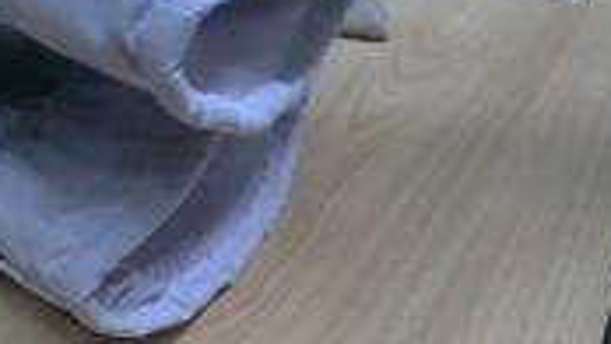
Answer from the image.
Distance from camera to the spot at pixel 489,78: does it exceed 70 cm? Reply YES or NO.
NO
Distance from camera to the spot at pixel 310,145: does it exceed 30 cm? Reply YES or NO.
NO
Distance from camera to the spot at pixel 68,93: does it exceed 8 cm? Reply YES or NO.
YES
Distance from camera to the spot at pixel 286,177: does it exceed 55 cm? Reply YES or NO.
NO
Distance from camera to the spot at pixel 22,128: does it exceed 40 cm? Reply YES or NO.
NO
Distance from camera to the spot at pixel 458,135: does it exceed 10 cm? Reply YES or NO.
YES
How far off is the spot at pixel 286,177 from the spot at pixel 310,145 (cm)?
3.8
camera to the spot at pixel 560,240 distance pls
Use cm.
23.5
